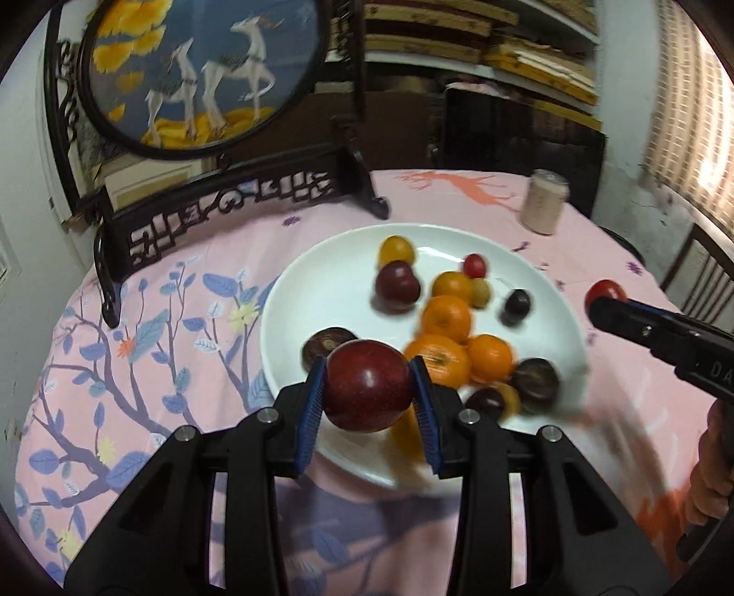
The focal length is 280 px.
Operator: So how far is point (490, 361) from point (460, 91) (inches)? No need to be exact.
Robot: approx. 40 inches
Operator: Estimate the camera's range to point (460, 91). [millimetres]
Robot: approx. 794 millimetres
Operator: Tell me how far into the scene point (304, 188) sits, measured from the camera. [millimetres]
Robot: approx. 368 millimetres
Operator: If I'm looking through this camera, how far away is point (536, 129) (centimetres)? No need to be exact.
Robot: approx. 88 centimetres
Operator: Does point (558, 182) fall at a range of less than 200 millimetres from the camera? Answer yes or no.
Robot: no
